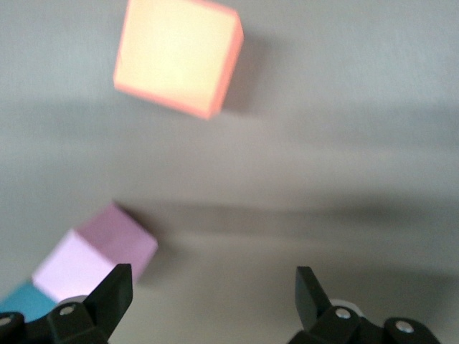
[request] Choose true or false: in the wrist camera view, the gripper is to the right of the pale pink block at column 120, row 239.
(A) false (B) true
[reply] B
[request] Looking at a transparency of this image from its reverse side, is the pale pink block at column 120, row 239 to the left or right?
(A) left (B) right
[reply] B
